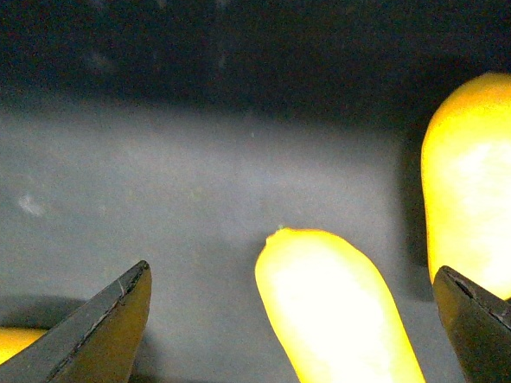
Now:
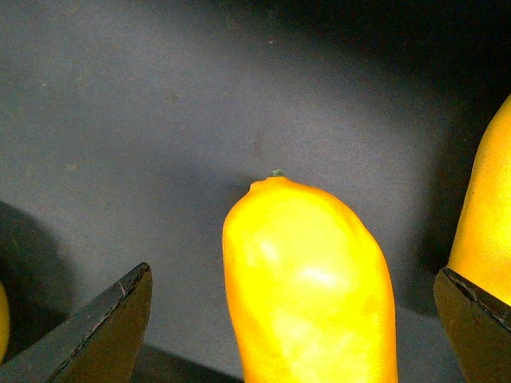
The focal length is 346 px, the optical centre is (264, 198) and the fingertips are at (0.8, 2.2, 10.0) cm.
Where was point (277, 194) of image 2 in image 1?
[287, 240]
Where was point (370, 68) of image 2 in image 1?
[329, 133]
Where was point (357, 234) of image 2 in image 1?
[353, 256]
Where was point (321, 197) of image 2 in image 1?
[320, 235]
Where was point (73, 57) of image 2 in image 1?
[119, 183]
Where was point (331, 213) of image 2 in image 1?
[331, 245]
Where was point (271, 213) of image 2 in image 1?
[286, 256]
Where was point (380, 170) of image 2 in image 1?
[357, 202]
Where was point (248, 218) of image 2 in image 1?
[272, 263]
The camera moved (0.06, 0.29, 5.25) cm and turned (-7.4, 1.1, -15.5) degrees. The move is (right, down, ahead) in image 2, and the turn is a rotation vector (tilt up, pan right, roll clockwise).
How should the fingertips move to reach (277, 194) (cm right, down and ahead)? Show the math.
Match in image 1: (287, 240)
Lens distortion: small
Corrected for the turn = (287, 240) rotated by (7.4, -1.1, 15.5) degrees = (274, 199)
Shift in y = 199 - 194 = 5 px, too small to triangulate
Depth ≈ 11.5 cm
Right of the camera = (x - centre x) * depth / focal length = (277 - 264) * 11.5 / 346 = 0.4 cm
Down from the camera = (y - centre y) * depth / focal length = (194 - 198) * 11.5 / 346 = -0.1 cm
Offset = (right, down, depth) - fingertips = (0.4, -0.1, 11.5) - (0.8, 2.2, 10.0) = (-0.4, -2.3, 1.5) cm
Would the fingertips close on that exact spot? no
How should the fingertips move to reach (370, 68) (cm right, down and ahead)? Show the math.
Match in image 1: (329, 133)
Lens distortion: small
Corrected for the turn = (329, 133) rotated by (7.4, -1.1, 15.5) degrees = (346, 106)
Shift in y = 106 - 68 = 38 px
Pixels from centre = 106 - 198 = -92 px
Depth = (focal length * move down - pixels from centre * move ahead) / shift = (346 * 0.29 - (-92) * 5.25) / 38 = (100.34 - (-483)) / 38 = 583.34 / 38 = 15.4 cm
Right of the camera = (x - centre x) * depth / focal length = (370 - 264) * 15.4 / 346 = 4.7 cm
Down from the camera = (y - centre y) * depth / focal length = (68 - 198) * 15.4 / 346 = -5.8 cm
Offset = (right, down, depth) - fingertips = (4.7, -5.8, 15.4) - (0.8, 2.2, 10.0) = (3.9, -8.0, 5.4) cm
Would the fingertips close on that exact spot? no
